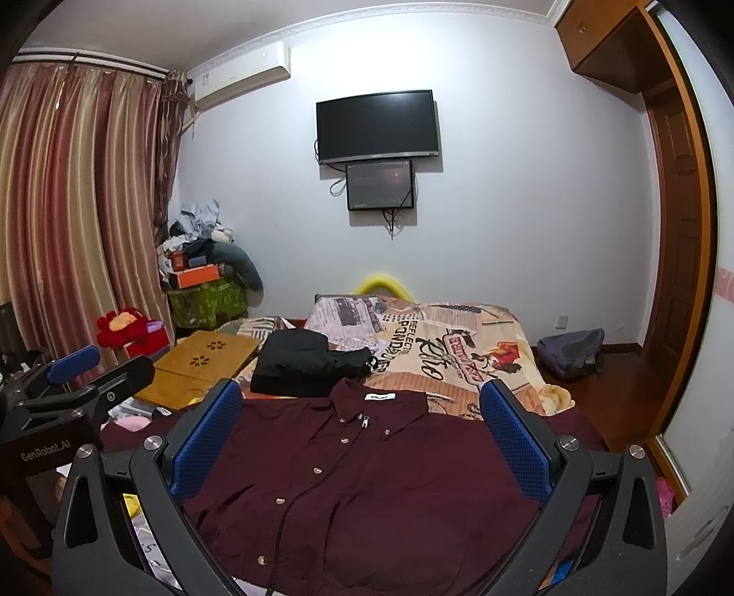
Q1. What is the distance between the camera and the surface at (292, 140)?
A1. 1.64 meters, roughly.

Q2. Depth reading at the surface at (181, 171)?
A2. It's 1.88 meters away.

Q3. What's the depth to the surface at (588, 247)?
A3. It's about 1.38 meters away.

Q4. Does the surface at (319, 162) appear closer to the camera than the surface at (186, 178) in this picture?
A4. Yes.

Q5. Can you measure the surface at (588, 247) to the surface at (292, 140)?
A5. My estimate is 2.10 meters.

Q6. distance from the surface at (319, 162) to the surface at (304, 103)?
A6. I'd say 0.48 meters.

